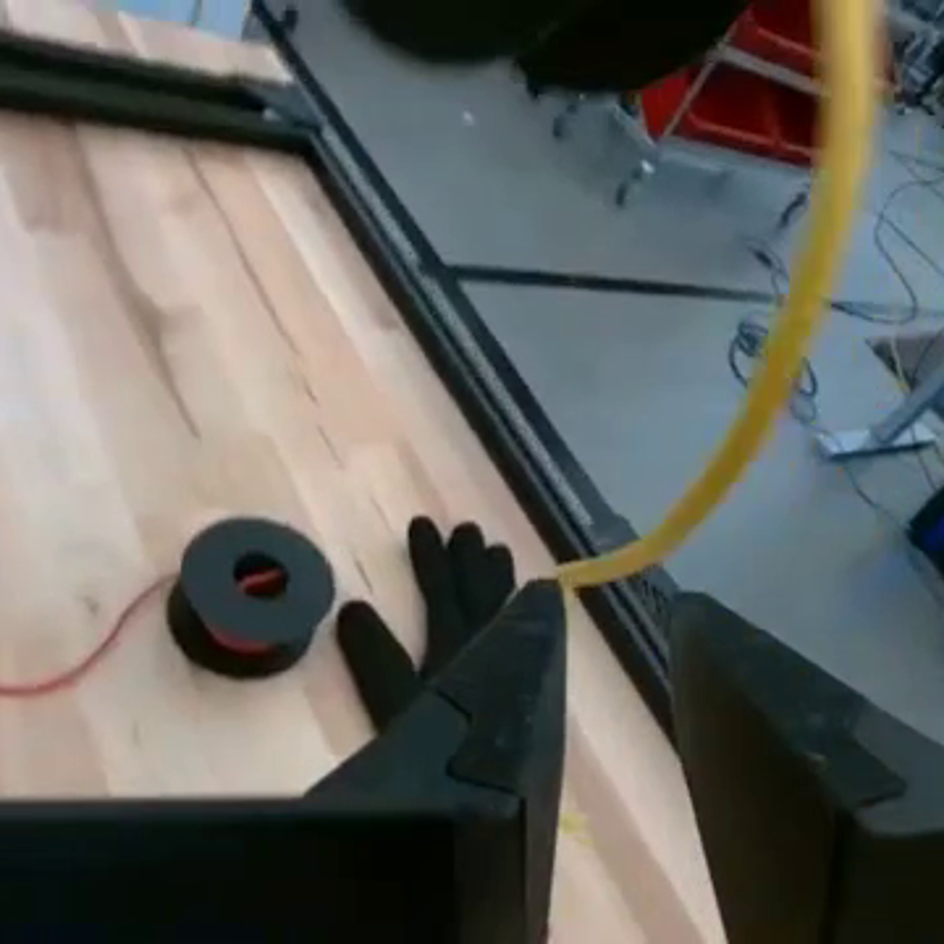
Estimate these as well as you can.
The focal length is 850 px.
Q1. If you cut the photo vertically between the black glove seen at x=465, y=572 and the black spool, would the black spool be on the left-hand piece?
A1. Yes

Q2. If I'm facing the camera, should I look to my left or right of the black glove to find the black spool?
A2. Right

